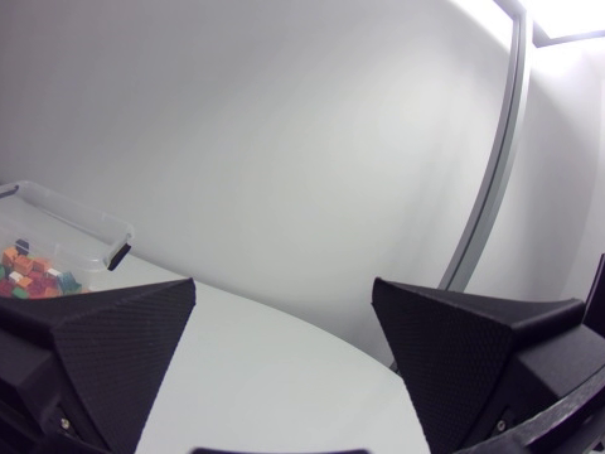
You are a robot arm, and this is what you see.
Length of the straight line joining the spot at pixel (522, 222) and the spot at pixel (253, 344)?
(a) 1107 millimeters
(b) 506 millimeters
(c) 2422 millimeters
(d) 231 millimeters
a
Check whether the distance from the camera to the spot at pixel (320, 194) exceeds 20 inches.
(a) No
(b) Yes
b
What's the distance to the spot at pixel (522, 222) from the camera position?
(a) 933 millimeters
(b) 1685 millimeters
a
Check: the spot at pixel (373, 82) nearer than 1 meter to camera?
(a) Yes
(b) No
a
